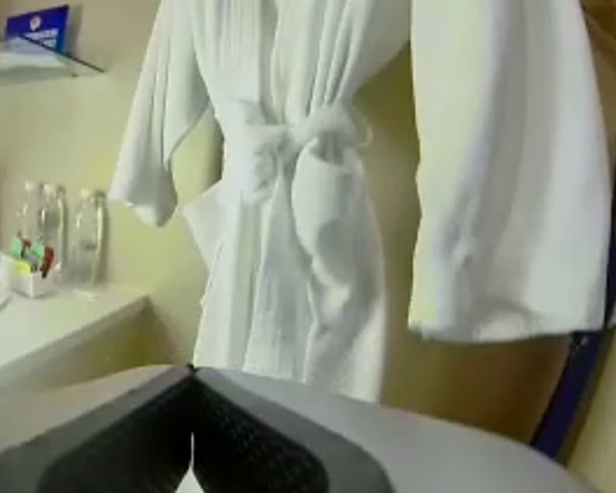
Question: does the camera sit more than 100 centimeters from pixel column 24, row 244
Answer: No.

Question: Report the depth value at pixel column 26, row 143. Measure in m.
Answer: 0.682 meters.

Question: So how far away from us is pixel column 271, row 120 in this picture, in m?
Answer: 0.324 meters.

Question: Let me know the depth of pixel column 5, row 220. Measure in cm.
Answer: 72.3 centimeters.

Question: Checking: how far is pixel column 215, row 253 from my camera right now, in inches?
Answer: 15.1 inches.

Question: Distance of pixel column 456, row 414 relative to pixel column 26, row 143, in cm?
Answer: 116.0 centimeters.

